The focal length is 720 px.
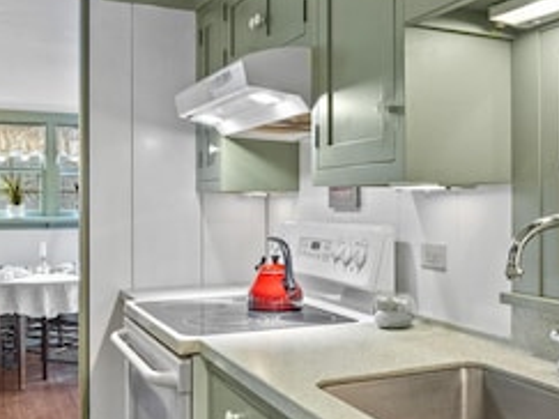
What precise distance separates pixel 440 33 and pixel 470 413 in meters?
0.87

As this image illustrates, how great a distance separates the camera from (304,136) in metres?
2.81

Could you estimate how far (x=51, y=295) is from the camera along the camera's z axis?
5275mm

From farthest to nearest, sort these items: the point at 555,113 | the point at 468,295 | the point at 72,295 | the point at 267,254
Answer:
the point at 72,295 > the point at 267,254 > the point at 468,295 > the point at 555,113

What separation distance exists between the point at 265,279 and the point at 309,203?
50 centimetres

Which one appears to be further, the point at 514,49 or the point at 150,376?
the point at 150,376

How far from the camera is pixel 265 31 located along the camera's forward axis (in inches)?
94.5

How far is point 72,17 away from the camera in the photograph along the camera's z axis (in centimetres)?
359

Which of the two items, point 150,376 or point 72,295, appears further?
point 72,295

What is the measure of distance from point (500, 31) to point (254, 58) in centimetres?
70

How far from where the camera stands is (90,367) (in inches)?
118

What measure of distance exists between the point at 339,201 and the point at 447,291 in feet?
2.29

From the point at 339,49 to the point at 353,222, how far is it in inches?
28.9

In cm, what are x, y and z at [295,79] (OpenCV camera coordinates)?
(5, -37, 205)

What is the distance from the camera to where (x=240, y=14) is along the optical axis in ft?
8.71

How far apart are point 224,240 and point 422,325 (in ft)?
4.58

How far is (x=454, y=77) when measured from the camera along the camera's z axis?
1665 millimetres

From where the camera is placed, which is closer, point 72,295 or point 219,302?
point 219,302

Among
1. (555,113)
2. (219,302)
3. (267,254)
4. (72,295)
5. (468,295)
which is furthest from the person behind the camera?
(72,295)

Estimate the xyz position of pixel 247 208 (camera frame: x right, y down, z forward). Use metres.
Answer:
(-0.14, -0.01, 3.29)

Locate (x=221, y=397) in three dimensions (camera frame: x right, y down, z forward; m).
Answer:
(-0.14, 0.47, 1.82)

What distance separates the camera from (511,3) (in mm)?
1464

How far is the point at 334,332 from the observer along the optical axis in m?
1.99
